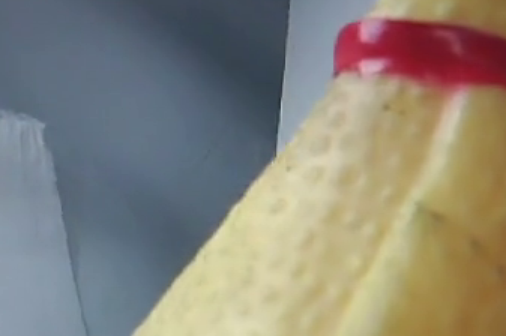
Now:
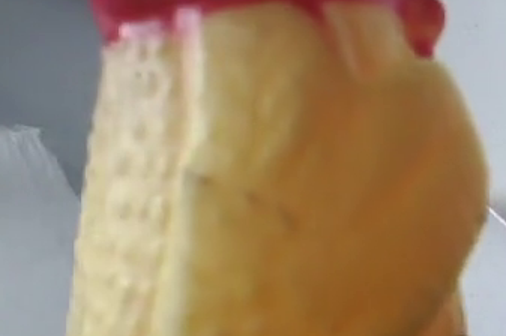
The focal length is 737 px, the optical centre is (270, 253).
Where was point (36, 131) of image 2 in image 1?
[41, 125]
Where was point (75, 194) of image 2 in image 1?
[61, 200]
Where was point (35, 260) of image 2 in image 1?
[1, 250]
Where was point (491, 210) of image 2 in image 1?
out of view
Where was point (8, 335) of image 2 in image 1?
out of view
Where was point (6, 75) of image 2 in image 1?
[28, 64]
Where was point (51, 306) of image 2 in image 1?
[3, 300]
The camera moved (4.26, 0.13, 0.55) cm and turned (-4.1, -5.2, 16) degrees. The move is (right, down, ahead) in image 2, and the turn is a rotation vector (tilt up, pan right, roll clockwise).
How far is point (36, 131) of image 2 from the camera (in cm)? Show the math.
Match in image 1: (41, 125)
Lens distortion: small
Without the rotation = (41, 125) rotated by (4.1, 5.2, -16) degrees = (76, 133)
Shift in x = 76 - 36 = 40 px
Pixels from centre = 76 - 270 = -194 px
Depth = (focal length * move right - pixels from centre * move ahead) / shift = (737 * 4.26 - (-194) * 0.55) / 40 = (3139.62 - (-106.7)) / 40 = 3246.32 / 40 = 81.2 cm
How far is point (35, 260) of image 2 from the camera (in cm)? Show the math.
Match in image 1: (1, 250)
Lens distortion: small
Without the rotation = (1, 250) rotated by (4.1, 5.2, -16) degrees = (76, 262)
Shift in x = 76 - 35 = 41 px
Pixels from centre = 76 - 270 = -194 px
Depth = (focal length * move right - pixels from centre * move ahead) / shift = (737 * 4.26 - (-194) * 0.55) / 41 = (3139.62 - (-106.7)) / 41 = 3246.32 / 41 = 79.2 cm
